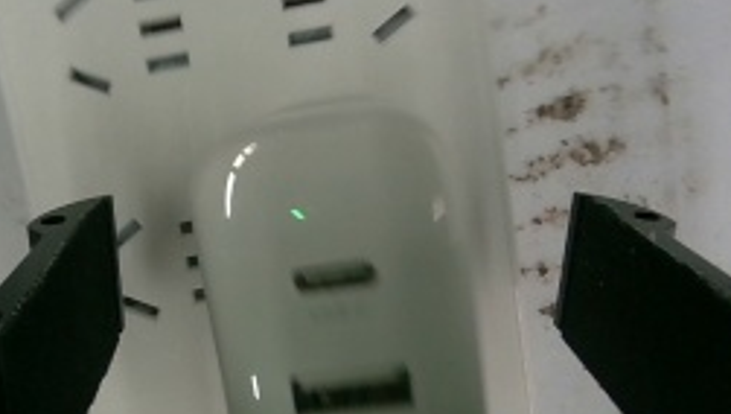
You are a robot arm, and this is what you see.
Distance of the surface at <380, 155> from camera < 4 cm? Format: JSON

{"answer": false}

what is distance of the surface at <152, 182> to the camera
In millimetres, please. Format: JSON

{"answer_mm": 110}

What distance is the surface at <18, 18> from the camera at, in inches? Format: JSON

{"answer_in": 4.0}

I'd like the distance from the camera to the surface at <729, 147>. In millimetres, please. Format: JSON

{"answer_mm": 150}

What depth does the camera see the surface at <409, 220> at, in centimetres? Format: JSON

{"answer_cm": 8.5}

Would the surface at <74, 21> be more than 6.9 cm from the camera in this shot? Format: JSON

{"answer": true}

